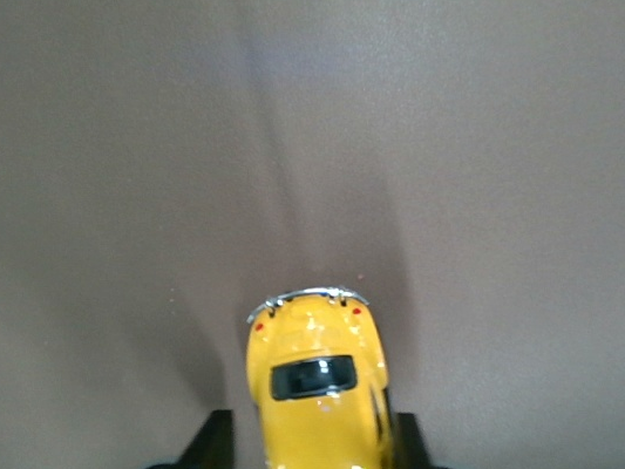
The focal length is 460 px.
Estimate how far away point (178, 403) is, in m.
0.17
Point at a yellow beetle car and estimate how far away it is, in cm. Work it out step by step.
Position in the image: (316, 361)
Edge pixels: (261, 426), (388, 414)
Span in pixels = √((388 − 261)² + (426 − 414)²) = 128 px
True span ≈ 3.9 cm
Distance from the camera = focal length × true span ÷ span in pixels = 460 × 3.9 ÷ 128 = 14.0 cm
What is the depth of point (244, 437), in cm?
17.0
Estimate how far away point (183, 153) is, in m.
0.15
